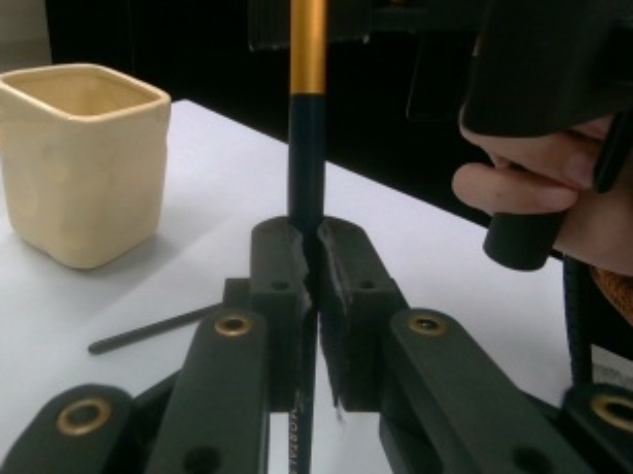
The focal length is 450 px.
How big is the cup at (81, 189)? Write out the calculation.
Real size ≈ 13.7 cm
Edges: (81, 64), (81, 266)
Size in the image = 266 - 64 = 202 px
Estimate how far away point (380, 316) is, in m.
0.07
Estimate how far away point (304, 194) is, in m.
0.09
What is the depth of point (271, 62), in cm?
99.0
